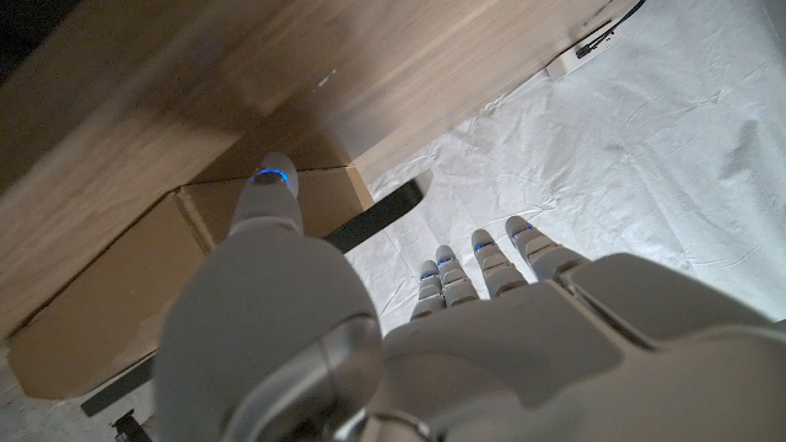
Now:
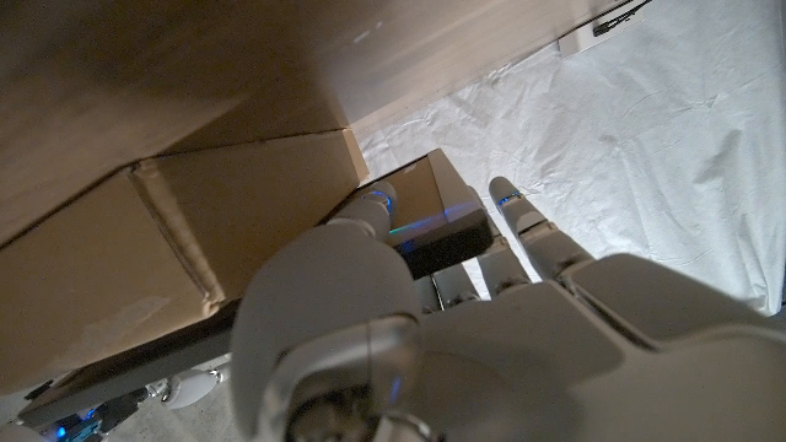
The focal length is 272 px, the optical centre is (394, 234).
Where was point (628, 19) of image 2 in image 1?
[608, 38]
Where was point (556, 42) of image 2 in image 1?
[544, 69]
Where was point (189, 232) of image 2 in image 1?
[213, 236]
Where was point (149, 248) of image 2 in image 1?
[185, 250]
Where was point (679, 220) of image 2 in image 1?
[712, 219]
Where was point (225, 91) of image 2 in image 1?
[232, 128]
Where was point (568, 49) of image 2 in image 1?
[556, 73]
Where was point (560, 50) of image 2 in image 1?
[550, 76]
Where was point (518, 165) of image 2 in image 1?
[526, 184]
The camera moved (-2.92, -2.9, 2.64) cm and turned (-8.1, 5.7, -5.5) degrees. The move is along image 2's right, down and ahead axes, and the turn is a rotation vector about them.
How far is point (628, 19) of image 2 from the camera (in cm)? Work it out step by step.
Same point in image 1: (608, 38)
Lens distortion: small, but non-square pixels can throw off triangulation
Depth by eye: about 57.1 cm
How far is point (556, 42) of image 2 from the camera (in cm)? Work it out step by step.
Same point in image 1: (544, 69)
Lens distortion: small, but non-square pixels can throw off triangulation
Depth by eye: about 65.4 cm
